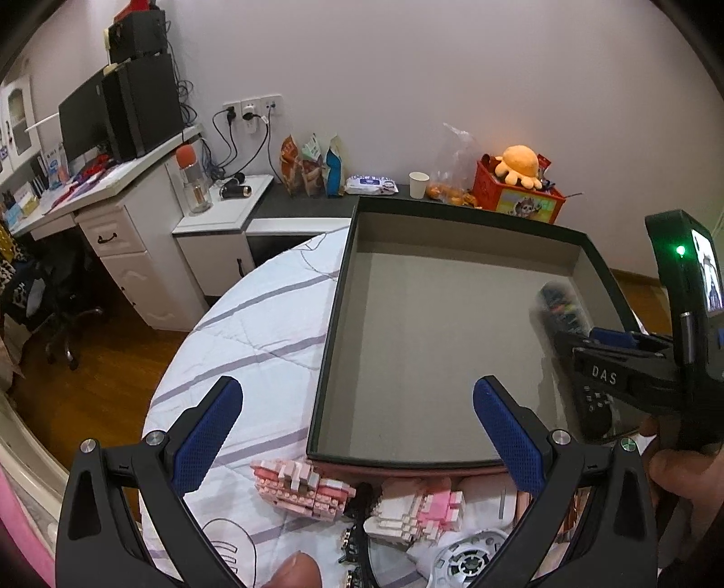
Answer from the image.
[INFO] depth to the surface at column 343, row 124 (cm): 90
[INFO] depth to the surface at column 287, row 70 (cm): 74
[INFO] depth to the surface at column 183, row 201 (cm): 86
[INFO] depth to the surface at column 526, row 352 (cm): 21
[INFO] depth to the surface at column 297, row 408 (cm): 19
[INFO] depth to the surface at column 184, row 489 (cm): 6
